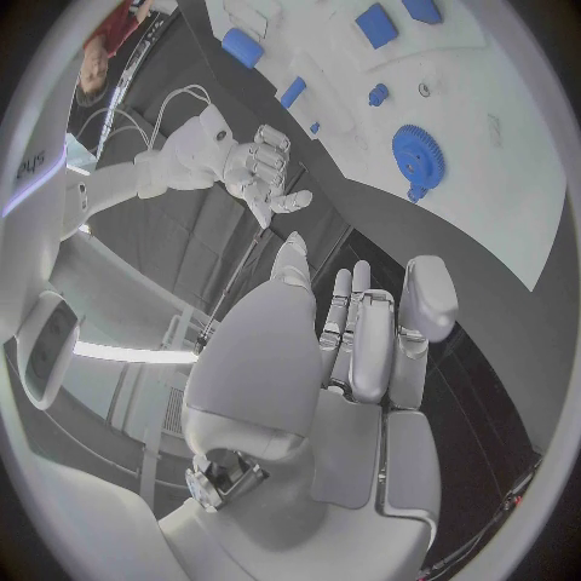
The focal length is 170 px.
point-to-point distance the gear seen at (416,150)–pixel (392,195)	14.9 centimetres
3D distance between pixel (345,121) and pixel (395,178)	9.9 centimetres
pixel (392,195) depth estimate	24.1 centimetres
